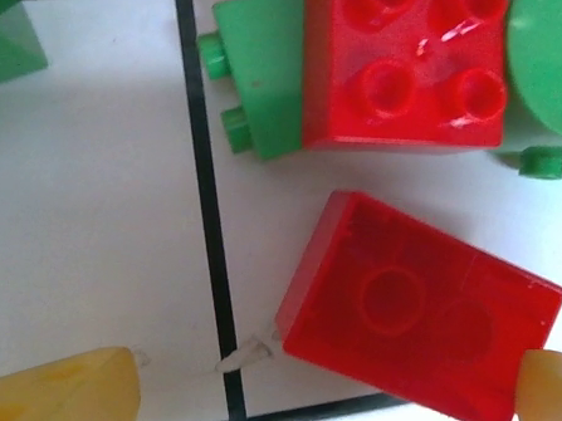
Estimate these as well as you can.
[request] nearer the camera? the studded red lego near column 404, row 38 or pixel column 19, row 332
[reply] The studded red lego near column 404, row 38.
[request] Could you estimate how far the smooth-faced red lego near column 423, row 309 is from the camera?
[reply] ~0.093 meters.
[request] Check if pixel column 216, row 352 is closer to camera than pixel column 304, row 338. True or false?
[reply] False.
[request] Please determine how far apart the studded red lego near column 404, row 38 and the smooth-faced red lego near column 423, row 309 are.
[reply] ~0.049 meters.
